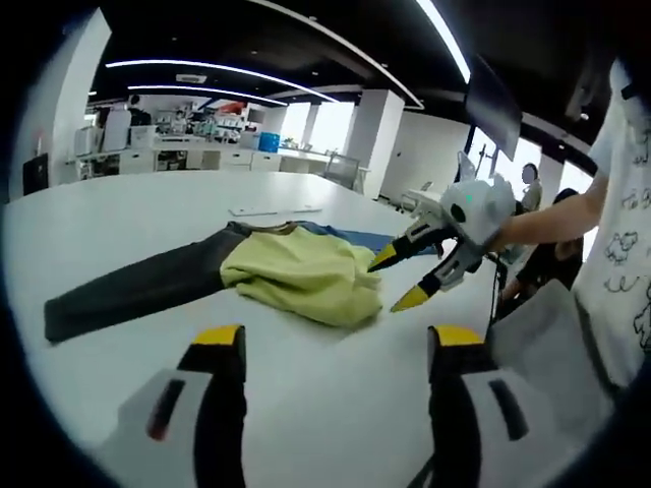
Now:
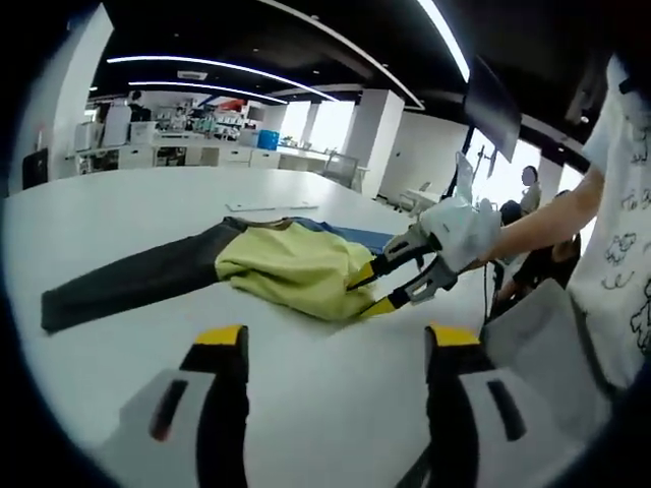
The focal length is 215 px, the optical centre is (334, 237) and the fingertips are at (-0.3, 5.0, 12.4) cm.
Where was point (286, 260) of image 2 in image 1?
[291, 266]
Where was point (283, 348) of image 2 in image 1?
[291, 355]
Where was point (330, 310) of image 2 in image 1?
[337, 316]
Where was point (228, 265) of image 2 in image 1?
[233, 272]
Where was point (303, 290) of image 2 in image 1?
[310, 296]
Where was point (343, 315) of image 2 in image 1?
[351, 320]
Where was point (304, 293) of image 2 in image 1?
[311, 299]
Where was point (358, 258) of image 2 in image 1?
[364, 262]
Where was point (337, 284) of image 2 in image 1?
[343, 290]
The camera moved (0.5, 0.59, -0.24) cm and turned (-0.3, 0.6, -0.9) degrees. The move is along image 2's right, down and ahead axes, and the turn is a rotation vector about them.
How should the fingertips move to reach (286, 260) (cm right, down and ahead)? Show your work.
Same point in image 1: (291, 266)
Lens distortion: small
Without the rotation = (291, 266) rotated by (0.3, -0.6, 0.9) degrees = (288, 264)
Parallax in y = 264 − 260 = 4 px, too small to triangulate
Depth ≈ 32.3 cm
Right of the camera ≈ -7.4 cm
Down from the camera ≈ 3.5 cm
From the fingertips = (right, down, depth) − fingertips = (-7.4, 3.5, 32.3) − (-0.3, 5.0, 12.4) = (-7.1, -1.5, 19.9) cm
Is that point where the fingertips would close? no
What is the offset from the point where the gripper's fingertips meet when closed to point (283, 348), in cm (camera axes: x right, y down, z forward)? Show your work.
Same point in image 1: (291, 355)
Lens distortion: too large to triangulate
Depth ≈ 20.5 cm
Right of the camera ≈ -5.6 cm
Down from the camera ≈ 11.9 cm
From the fingertips = (right, down, depth) − fingertips = (-5.6, 11.9, 20.5) − (-0.3, 5.0, 12.4) = (-5.3, 6.9, 8.1) cm
Is that point where the fingertips would close? no
